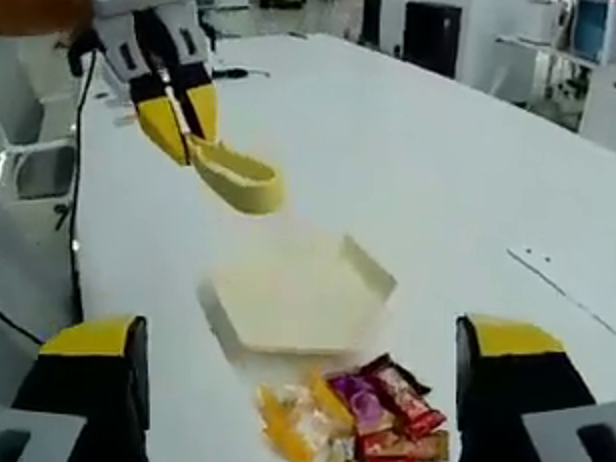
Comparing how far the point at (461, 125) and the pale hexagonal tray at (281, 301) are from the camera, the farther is the point at (461, 125).
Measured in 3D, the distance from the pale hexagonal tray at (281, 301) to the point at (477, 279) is 26.6 centimetres.
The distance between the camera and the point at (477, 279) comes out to 55.2 centimetres.
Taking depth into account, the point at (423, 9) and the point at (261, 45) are 156.8 centimetres apart.
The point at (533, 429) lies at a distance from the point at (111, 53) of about 30.2 centimetres.
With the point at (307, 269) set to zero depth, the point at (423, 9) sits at 205.1 centimetres.
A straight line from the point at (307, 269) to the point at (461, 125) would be 67.5 centimetres long.
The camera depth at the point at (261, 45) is 169.3 centimetres.
